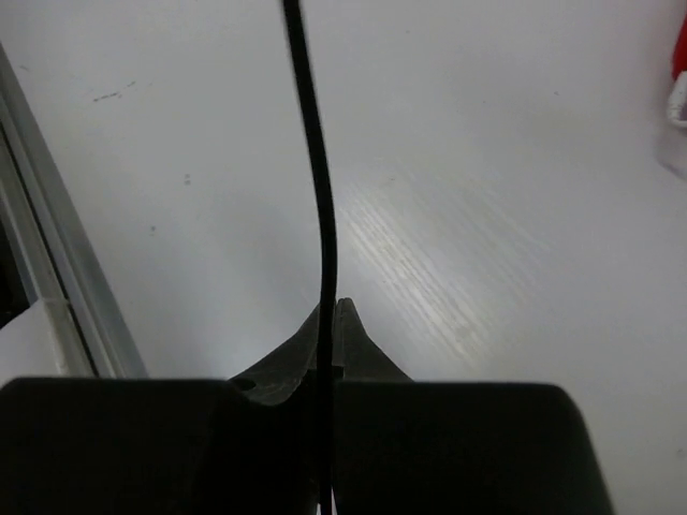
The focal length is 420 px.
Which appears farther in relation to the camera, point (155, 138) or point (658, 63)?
point (155, 138)

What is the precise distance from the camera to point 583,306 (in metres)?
0.198

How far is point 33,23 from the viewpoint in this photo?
15.90 inches

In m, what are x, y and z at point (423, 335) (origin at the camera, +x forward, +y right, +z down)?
(0.214, 0.036, 0.041)

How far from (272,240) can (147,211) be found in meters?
0.101

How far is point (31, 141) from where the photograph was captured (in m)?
0.349

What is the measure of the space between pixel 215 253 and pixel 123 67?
0.205 meters

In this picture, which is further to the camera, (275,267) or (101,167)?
(101,167)

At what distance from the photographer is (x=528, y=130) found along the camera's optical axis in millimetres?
234

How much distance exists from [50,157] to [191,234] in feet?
0.544

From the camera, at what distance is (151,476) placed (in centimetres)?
2.9

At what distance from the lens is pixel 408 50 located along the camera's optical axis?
0.898 feet

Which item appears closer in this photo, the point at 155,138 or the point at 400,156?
the point at 400,156

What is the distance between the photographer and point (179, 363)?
24.6 centimetres

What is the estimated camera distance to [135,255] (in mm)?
280

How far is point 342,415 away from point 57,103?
433 millimetres

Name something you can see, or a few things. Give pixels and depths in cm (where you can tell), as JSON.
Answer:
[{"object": "pale metal rail", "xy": [54, 247], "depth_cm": 30.4}, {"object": "smooth round cable", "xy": [321, 193]}, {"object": "faintly streaked worktop", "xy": [483, 215], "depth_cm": 22.5}]

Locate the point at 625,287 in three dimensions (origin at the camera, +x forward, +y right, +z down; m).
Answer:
(0.196, 0.128, 0.015)
